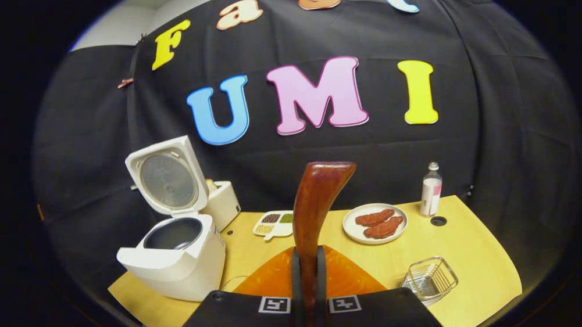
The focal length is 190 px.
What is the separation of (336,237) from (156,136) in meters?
0.999

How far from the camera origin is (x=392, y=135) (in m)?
0.634

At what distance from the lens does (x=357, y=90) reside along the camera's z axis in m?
0.615

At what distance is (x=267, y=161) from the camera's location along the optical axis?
0.782 meters

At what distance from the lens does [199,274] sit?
28.2 centimetres

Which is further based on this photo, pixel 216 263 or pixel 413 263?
pixel 216 263

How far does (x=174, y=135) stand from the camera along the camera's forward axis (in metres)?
0.809

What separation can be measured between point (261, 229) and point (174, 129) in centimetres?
70.3

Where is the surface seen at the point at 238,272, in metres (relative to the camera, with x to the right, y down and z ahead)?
(-0.153, 0.335, 0.413)

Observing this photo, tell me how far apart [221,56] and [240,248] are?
2.910 feet

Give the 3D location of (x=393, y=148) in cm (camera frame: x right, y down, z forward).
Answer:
(40.0, -6.5, 64.7)

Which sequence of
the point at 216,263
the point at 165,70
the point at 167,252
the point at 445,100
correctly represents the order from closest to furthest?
the point at 167,252 < the point at 216,263 < the point at 445,100 < the point at 165,70

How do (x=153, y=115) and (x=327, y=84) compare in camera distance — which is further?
(x=153, y=115)

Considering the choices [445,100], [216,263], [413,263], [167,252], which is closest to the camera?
[413,263]

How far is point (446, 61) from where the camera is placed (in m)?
0.470

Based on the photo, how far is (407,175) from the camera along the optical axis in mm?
661

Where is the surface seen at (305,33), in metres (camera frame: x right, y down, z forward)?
(0.043, -0.602, 0.580)

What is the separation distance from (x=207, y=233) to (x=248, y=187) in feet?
1.506

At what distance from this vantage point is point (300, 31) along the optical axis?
581mm

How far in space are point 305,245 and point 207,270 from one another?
35.9 cm

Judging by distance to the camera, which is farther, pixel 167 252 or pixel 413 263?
pixel 167 252

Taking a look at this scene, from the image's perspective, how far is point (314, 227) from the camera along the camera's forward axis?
100 mm

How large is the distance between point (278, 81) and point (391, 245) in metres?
0.740
